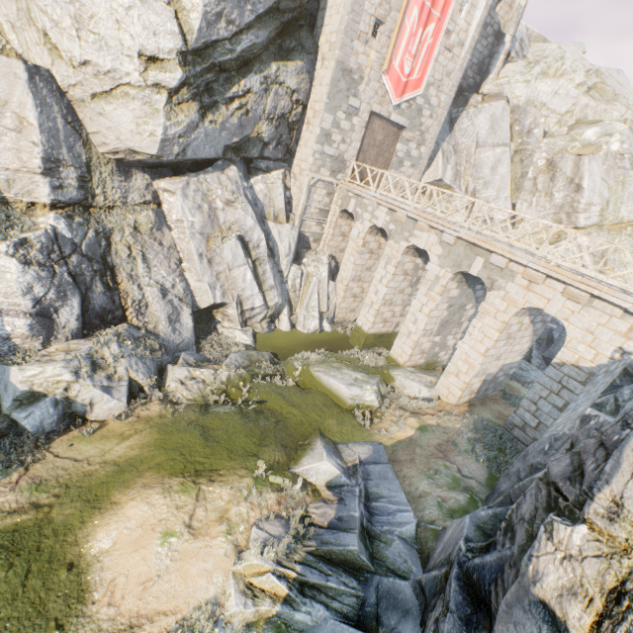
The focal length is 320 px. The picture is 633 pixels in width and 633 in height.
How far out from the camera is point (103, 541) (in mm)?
7262

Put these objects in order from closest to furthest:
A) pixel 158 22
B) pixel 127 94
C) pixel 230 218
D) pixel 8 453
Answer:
1. pixel 8 453
2. pixel 158 22
3. pixel 127 94
4. pixel 230 218

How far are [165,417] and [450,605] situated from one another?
30.5ft

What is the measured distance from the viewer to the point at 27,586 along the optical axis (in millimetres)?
6508

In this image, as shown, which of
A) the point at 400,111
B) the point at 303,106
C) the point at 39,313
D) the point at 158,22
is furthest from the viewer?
the point at 400,111

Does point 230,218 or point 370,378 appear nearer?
point 370,378

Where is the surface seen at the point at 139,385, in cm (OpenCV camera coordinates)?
(-652, 254, 1169)

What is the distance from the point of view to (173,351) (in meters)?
14.2

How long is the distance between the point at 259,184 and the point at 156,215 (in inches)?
237

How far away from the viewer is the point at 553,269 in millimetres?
10344

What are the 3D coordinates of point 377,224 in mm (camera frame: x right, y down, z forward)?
(3282, -4990, 17078)

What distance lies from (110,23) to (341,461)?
1749cm

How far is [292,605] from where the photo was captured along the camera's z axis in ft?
21.8

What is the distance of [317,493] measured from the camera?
9055mm

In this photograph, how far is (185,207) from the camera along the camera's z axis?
48.4 feet

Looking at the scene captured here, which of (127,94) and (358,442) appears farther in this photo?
(127,94)

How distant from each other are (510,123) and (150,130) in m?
25.9

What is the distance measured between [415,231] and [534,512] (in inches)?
490

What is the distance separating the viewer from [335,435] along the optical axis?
1113 centimetres

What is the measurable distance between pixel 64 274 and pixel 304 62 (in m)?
15.3

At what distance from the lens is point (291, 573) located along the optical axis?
6.94 m

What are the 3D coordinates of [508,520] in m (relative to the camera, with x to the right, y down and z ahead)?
(3.49, 3.71, 5.74)

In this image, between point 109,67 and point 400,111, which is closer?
point 109,67
